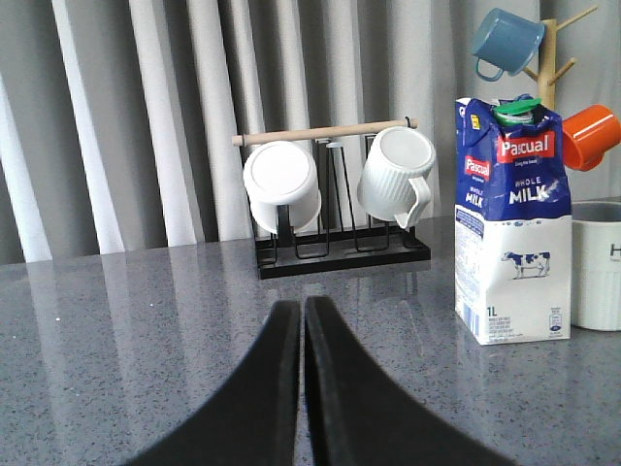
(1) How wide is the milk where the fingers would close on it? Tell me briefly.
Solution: 98mm, roughly.
